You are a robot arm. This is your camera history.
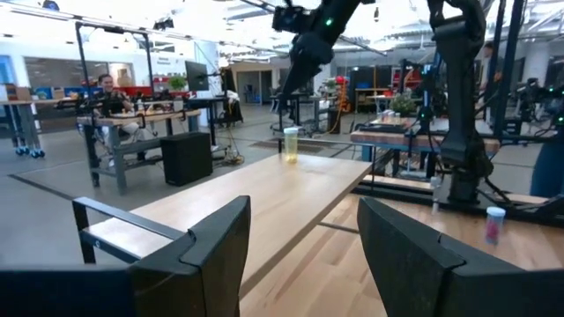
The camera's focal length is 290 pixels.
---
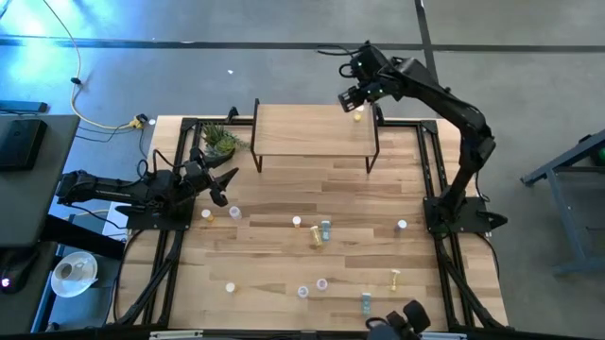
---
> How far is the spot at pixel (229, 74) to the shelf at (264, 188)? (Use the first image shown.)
around 457 cm
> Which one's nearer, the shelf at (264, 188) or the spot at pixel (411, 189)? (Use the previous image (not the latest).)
the shelf at (264, 188)
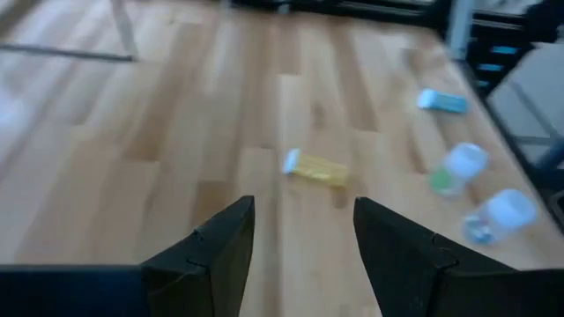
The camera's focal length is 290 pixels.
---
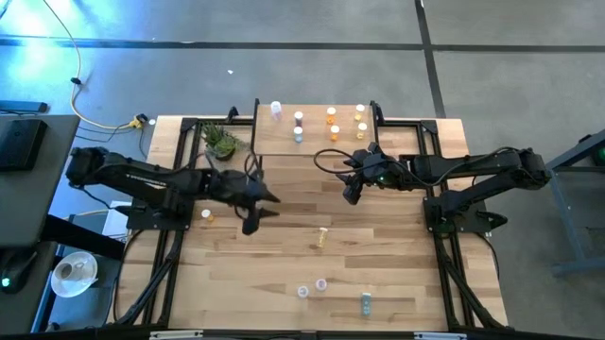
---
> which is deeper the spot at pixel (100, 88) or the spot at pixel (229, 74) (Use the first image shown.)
the spot at pixel (229, 74)
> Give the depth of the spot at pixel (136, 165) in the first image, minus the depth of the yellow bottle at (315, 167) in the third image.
291 cm
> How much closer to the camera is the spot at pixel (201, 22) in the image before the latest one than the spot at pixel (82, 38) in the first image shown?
351 cm
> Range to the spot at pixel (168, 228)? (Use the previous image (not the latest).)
around 26 cm
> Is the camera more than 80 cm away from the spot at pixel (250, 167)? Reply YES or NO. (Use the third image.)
NO
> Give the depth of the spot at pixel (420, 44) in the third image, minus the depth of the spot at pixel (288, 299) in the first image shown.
15 cm
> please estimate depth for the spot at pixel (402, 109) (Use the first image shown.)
around 204 cm
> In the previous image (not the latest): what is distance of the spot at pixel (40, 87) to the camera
around 34 cm
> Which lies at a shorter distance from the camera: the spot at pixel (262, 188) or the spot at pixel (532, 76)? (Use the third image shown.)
the spot at pixel (262, 188)
